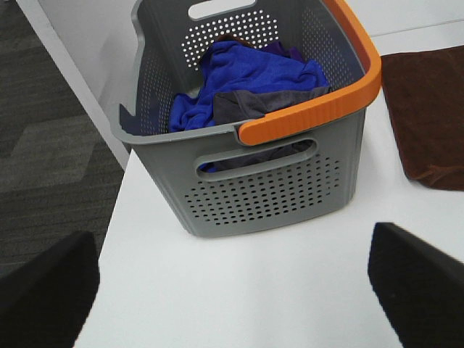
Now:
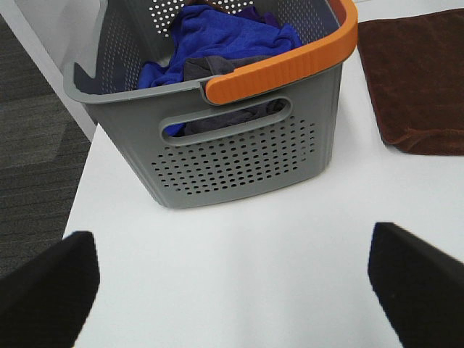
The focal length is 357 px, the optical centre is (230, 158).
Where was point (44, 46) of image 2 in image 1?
[86, 81]
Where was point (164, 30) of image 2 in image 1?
[195, 64]
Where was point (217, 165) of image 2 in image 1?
[246, 198]
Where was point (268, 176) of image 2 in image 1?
[293, 209]
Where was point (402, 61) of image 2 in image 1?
[424, 95]
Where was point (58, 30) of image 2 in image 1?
[98, 66]
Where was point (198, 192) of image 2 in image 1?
[226, 223]
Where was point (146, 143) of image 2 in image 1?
[181, 177]
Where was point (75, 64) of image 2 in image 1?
[120, 105]
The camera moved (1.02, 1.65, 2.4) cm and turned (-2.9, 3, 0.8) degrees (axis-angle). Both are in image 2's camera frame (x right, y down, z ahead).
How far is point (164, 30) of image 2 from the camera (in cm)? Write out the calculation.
In image 1: (195, 64)
Lens distortion: small
Corrected for the turn = (195, 64) rotated by (2.9, -3, -0.8) degrees = (174, 44)
Disparity in y = 44 - 30 = 14 px
Pixels from centre = 44 - 158 = -114 px
Depth = (focal length * move down - pixels from centre * move ahead) / disparity = (357 * 1.65 - (-114) * 2.4) / 14 = (589.05 - (-273.6)) / 14 = 862.65 / 14 = 61.6 cm
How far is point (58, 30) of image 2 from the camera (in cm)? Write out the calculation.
In image 1: (98, 66)
Lens distortion: small
Corrected for the turn = (98, 66) rotated by (2.9, -3, -0.8) degrees = (73, 46)
Disparity in y = 46 - 30 = 16 px
Pixels from centre = 46 - 158 = -112 px
Depth = (focal length * move down - pixels from centre * move ahead) / disparity = (357 * 1.65 - (-112) * 2.4) / 16 = (589.05 - (-268.8)) / 16 = 857.85 / 16 = 53.6 cm
